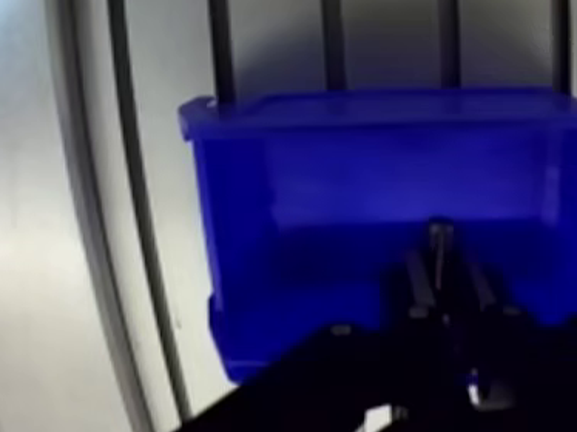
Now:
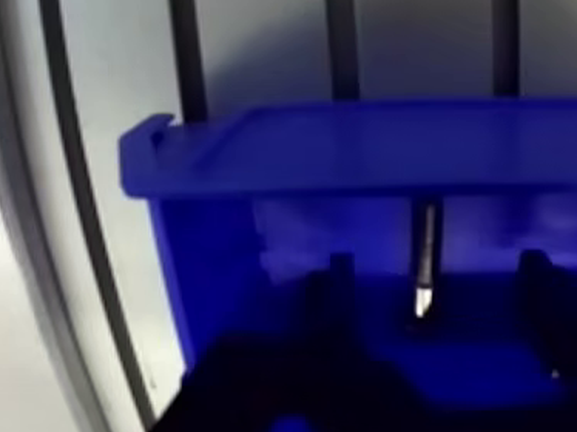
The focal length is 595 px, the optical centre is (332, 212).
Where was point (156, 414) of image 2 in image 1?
[179, 352]
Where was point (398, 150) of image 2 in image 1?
[370, 110]
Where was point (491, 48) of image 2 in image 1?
[440, 53]
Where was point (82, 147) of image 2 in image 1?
[136, 126]
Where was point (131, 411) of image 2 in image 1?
[158, 350]
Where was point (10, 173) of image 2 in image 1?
[76, 145]
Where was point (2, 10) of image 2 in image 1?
[77, 19]
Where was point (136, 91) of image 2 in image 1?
[182, 82]
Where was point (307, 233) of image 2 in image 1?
[307, 190]
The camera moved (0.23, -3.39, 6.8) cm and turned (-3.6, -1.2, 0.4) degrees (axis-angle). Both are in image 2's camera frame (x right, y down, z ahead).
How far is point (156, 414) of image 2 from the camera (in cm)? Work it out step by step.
In image 1: (179, 352)
Lens distortion: too large to triangulate
Depth by eye ≈ 24.6 cm
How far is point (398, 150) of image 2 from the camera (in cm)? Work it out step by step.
In image 1: (370, 110)
Lens distortion: small
Without the rotation = (370, 110) rotated by (3.6, 1.2, -0.4) degrees = (382, 71)
Shift in y = 71 − 150 = -79 px
Pixels from centre = 71 − 212 = -141 px
Depth = (focal length × move down − pixels from centre × move ahead) / shift = (595 × (-3.39) − (-141) × 6.8) / (-79) = (-2017.05 − (-958.8)) / (-79) = -1058.25 / (-79) = 13.4 cm
